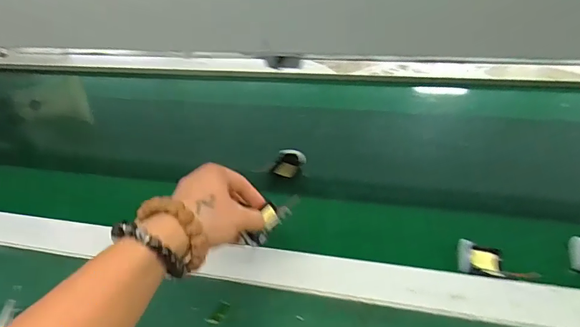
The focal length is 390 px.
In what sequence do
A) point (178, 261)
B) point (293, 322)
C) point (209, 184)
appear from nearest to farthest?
point (178, 261)
point (209, 184)
point (293, 322)

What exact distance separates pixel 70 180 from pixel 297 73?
608mm

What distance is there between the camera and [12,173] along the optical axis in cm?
85.8

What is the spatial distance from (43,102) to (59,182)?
192mm

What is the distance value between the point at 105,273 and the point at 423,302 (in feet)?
0.977

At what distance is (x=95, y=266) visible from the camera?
0.270 meters

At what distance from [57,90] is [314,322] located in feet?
2.786

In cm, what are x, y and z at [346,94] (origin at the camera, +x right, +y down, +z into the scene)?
(11.4, -13.9, 79.6)

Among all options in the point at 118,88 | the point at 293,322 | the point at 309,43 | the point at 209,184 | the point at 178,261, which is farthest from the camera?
the point at 118,88

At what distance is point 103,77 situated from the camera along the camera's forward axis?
3.044 feet

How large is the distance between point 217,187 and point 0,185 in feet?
2.441

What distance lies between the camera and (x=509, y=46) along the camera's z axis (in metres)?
0.737

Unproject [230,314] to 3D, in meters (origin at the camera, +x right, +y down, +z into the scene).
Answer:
(-0.061, 0.155, 0.405)

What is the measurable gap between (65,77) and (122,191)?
30.8 centimetres

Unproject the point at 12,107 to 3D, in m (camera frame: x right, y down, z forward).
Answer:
(-0.644, -0.131, 0.914)

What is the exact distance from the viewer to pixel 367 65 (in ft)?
2.434

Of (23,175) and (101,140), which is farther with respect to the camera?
(101,140)

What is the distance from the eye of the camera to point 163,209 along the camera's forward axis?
12.23 inches

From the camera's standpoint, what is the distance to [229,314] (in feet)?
1.328

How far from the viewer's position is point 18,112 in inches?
36.49

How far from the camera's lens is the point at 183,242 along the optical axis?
1.002ft

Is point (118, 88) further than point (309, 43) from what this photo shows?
Yes

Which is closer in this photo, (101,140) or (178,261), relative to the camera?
(178,261)
